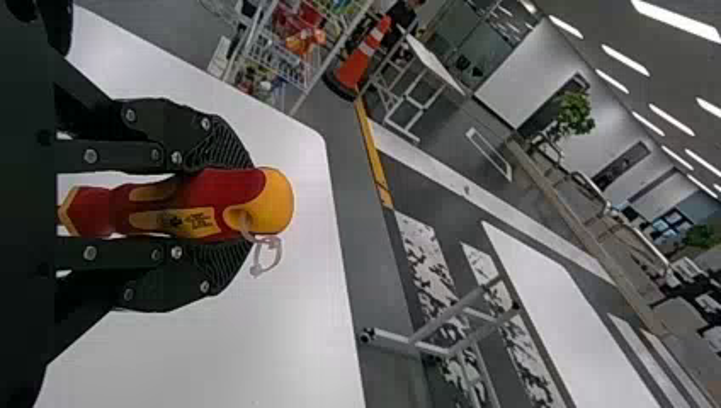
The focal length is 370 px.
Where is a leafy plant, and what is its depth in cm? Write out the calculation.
Position in the image: (573, 123)
Edge pixels: (562, 94), (571, 134)
Span in pixels = sqrt((571 - 562)**2 + (134 - 94)**2) = 41 px
Real span ~ 77.5 cm
Depth = focal length * real span / span in pixels = 370 * 77.5 / 41 = 699.4 cm
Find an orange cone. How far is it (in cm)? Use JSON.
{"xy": [340, 80], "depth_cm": 346.7}
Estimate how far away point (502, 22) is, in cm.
663.0
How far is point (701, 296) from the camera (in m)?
6.091
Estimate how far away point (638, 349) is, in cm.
403.5
